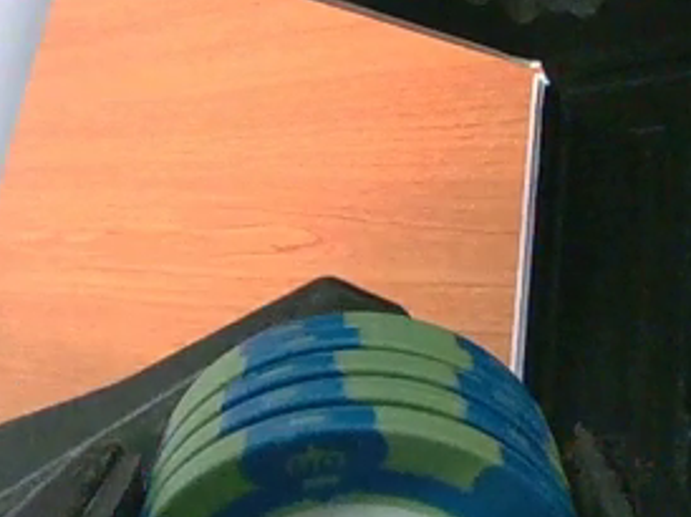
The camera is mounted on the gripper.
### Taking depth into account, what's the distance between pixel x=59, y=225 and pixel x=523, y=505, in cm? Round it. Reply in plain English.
Taking depth into account, pixel x=59, y=225 and pixel x=523, y=505 are 56 cm apart.

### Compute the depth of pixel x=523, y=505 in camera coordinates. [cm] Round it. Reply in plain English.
In this image, the depth of pixel x=523, y=505 is roughly 8 cm.

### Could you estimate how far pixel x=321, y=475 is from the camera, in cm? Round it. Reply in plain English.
The estimated depth of pixel x=321, y=475 from the camera is 8 cm.

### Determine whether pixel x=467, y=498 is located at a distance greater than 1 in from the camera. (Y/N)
Y

